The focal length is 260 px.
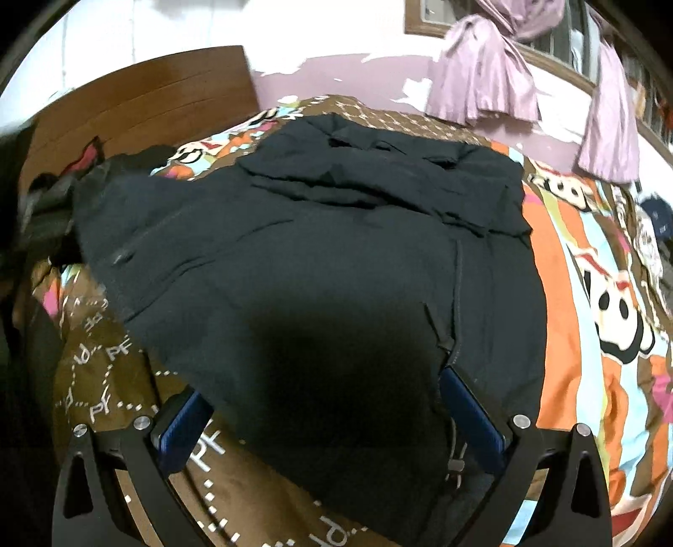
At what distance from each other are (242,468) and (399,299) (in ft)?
0.513

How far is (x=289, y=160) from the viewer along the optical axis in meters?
0.403

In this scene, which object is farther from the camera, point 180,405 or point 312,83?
point 312,83

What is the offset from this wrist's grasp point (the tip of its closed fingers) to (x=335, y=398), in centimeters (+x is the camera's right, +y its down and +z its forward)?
(0.0, 2.7, 1.6)

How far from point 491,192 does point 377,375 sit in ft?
1.153

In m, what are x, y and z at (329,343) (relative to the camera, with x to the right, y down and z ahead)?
(-0.003, 0.032, 0.158)

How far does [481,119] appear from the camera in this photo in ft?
2.619

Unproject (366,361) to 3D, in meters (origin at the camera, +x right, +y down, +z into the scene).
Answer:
(0.020, 0.043, 0.155)

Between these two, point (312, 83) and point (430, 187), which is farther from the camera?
point (312, 83)

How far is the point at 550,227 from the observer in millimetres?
305

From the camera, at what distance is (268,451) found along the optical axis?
12.7cm

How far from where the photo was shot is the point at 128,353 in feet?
0.590

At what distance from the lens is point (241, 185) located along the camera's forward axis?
13.78 inches

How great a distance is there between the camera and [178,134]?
83.5 cm

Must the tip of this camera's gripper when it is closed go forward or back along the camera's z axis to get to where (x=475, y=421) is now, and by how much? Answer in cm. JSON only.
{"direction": "back", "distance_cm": 5.6}

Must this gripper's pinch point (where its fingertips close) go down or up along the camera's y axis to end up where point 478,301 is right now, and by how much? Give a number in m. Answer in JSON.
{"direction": "up", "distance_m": 0.028}

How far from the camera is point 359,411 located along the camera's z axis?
0.142 metres

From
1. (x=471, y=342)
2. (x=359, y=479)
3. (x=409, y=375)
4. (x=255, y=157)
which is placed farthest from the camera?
(x=255, y=157)

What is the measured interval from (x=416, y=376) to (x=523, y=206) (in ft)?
1.301

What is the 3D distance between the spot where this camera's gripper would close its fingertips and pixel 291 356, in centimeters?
3.4

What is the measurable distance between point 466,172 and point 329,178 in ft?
0.804

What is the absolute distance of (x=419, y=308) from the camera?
0.178 meters

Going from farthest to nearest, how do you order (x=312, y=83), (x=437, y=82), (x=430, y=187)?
(x=312, y=83), (x=437, y=82), (x=430, y=187)

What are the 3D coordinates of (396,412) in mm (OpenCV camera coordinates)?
(38, 72, 140)

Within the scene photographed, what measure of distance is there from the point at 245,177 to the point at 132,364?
1.056 feet

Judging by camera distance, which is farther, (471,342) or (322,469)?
(471,342)
